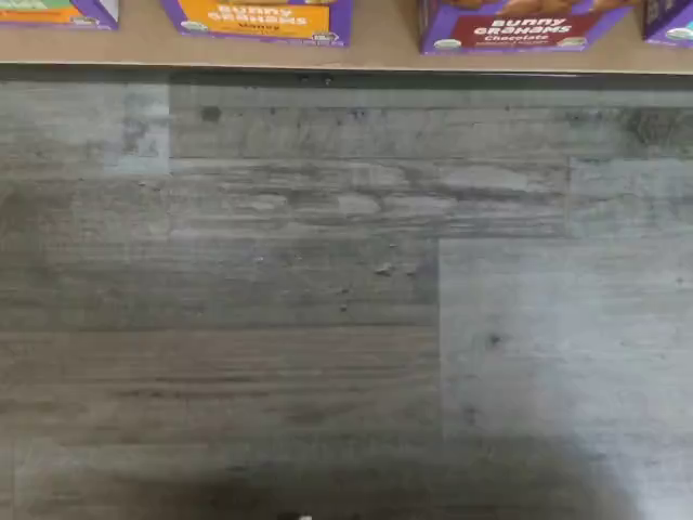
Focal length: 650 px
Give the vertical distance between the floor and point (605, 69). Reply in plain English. Its height is 6.8 centimeters.
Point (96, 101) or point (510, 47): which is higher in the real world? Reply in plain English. It's point (510, 47).
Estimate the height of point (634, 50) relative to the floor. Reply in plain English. Its height is 6.9 centimeters.
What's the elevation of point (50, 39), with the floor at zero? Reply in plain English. Its height is 6.8 centimeters.
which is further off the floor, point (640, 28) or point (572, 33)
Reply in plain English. Point (572, 33) is higher.
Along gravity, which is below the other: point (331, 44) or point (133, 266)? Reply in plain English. Point (133, 266) is lower.
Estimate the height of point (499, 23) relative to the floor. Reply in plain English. Its height is 13.8 centimeters.
